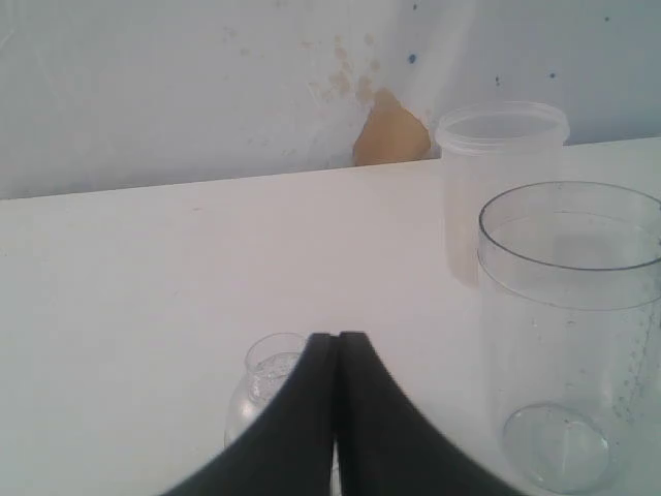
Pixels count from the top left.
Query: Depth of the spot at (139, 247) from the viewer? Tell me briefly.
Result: In camera coordinates, the spot at (139, 247) has a depth of 21.5 inches.
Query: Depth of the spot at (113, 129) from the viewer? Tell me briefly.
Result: In camera coordinates, the spot at (113, 129) has a depth of 26.1 inches.
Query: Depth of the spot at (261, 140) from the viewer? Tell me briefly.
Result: In camera coordinates, the spot at (261, 140) has a depth of 26.1 inches.
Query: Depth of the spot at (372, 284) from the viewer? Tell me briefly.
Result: In camera coordinates, the spot at (372, 284) has a depth of 17.4 inches.
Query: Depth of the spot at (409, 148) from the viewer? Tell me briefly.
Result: In camera coordinates, the spot at (409, 148) has a depth of 26.1 inches.
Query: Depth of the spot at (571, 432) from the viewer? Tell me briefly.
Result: In camera coordinates, the spot at (571, 432) has a depth of 9.6 inches.
